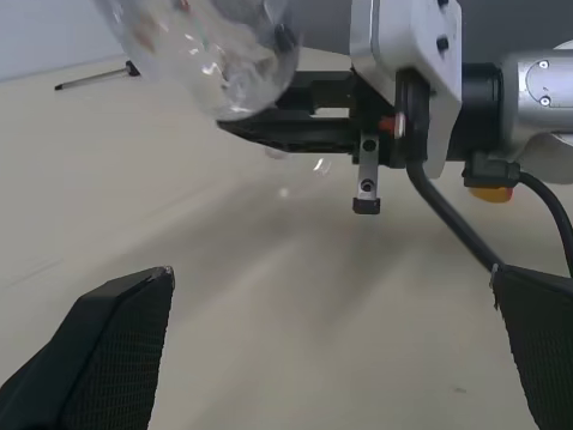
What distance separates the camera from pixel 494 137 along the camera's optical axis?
9.24 inches

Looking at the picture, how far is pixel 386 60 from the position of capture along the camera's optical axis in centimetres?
17.3

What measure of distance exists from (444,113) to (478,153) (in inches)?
1.83

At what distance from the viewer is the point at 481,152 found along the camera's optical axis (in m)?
0.240

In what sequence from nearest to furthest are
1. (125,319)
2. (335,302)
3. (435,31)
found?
(125,319) < (435,31) < (335,302)

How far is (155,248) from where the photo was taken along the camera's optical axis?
0.315 m

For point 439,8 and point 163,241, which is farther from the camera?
point 163,241

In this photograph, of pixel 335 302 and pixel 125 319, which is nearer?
pixel 125 319

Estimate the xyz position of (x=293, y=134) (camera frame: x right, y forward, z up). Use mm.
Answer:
(3, 243, 41)

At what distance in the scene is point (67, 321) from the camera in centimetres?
7.0

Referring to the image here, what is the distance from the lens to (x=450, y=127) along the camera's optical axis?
216mm

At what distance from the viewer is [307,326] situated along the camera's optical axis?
249 mm

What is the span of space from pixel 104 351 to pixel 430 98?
0.550 ft

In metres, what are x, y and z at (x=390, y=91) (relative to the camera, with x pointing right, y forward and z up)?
(0.042, 0.192, 0.050)

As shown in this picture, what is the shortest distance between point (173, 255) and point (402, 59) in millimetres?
196

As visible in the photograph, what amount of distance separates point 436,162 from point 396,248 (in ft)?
0.277

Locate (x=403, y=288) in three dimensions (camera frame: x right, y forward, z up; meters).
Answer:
(0.069, 0.275, -0.043)

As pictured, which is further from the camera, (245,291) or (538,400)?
(245,291)

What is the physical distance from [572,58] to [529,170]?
0.193 ft

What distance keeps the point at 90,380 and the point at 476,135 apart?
0.218m

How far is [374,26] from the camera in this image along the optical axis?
0.566 feet

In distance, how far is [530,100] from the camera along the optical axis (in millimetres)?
221

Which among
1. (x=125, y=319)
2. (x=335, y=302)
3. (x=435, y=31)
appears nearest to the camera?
(x=125, y=319)
